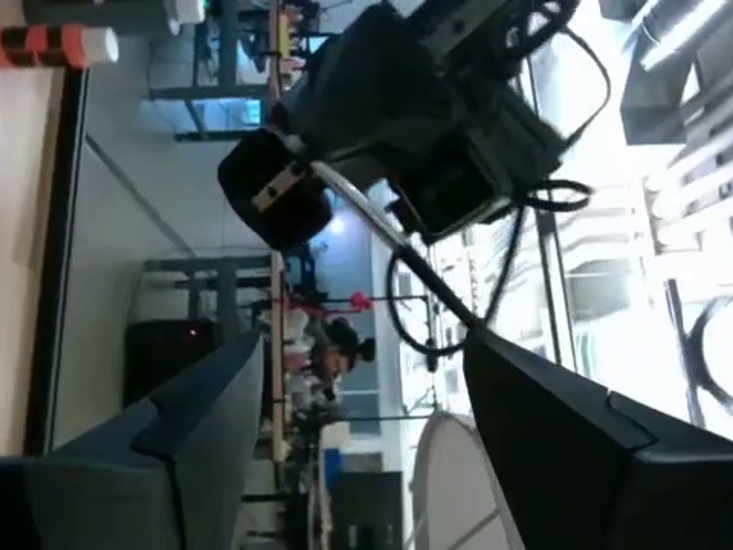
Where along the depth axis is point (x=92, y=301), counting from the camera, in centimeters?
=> 227.7 centimeters
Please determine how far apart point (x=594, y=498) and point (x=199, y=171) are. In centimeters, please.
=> 406.3 centimeters
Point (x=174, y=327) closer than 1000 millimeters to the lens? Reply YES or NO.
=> NO
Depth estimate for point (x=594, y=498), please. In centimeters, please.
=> 6.9 centimeters
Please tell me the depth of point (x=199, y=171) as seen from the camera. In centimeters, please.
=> 380.7 centimeters
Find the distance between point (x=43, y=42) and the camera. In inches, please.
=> 15.4 inches
